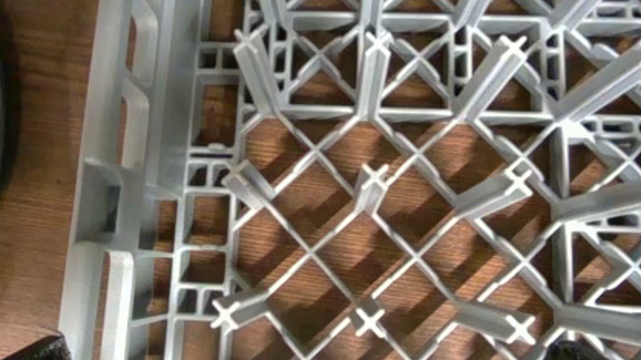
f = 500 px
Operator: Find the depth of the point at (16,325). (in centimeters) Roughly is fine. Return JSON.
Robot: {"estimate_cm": 27}
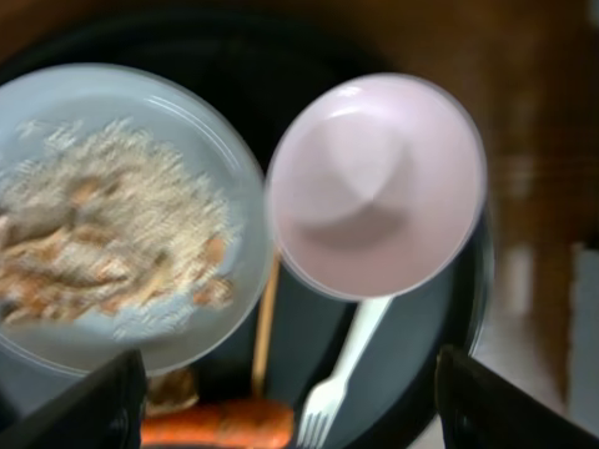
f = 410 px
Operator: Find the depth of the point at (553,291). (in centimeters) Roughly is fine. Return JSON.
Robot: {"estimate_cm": 31}
